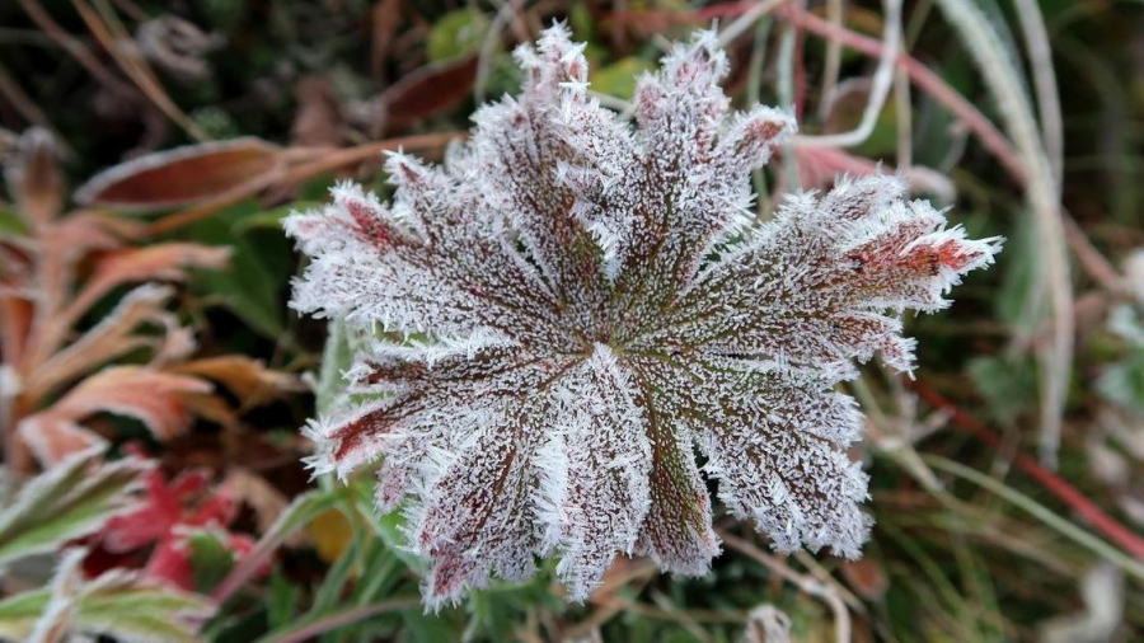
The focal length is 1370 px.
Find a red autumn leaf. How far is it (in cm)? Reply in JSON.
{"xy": [182, 175], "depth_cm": 15.2}
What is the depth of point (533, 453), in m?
0.108
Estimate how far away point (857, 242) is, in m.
0.104
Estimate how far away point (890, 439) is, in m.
0.153
